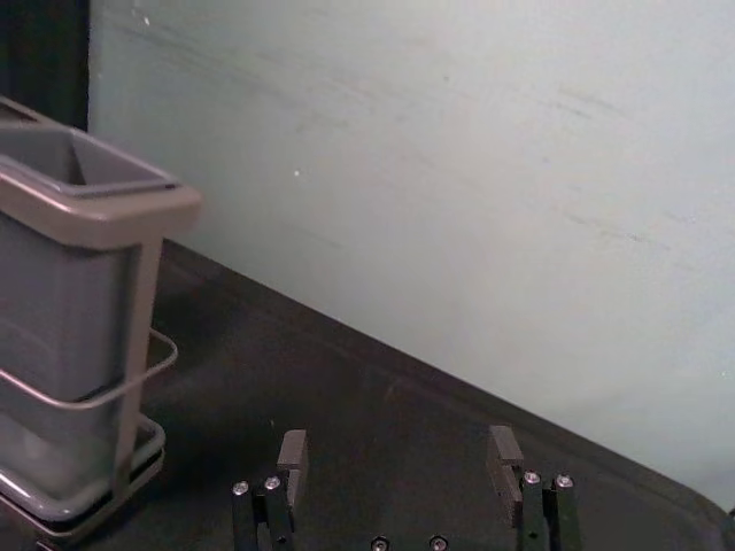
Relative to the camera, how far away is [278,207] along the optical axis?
0.766 meters

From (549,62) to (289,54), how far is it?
0.370 metres

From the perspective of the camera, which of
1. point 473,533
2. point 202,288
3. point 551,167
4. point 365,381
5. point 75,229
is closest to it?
point 75,229

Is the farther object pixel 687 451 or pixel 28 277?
pixel 687 451

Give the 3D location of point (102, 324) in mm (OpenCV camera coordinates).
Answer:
(-100, 18, 171)

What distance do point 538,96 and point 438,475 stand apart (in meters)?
0.504

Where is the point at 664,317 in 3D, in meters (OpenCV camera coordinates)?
(0.422, 0.058, 0.635)

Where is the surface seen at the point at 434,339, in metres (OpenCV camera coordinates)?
(0.113, 0.105, 0.758)

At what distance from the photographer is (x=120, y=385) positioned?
0.193 meters

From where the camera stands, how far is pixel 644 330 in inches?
25.55

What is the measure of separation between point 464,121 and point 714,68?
29.5 centimetres

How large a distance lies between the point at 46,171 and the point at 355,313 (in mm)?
619

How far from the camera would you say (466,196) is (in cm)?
66.7

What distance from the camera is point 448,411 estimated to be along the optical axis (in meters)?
0.378

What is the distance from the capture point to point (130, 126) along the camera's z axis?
807 mm

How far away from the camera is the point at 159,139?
31.38 inches

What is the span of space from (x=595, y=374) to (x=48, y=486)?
699 mm

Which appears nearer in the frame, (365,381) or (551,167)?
(365,381)

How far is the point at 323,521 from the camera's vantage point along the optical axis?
0.866ft

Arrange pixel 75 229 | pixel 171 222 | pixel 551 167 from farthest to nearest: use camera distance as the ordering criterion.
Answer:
pixel 551 167, pixel 171 222, pixel 75 229

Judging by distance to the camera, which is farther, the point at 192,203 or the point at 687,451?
the point at 687,451

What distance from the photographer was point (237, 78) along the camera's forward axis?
716 mm

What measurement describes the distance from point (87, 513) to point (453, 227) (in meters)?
0.574
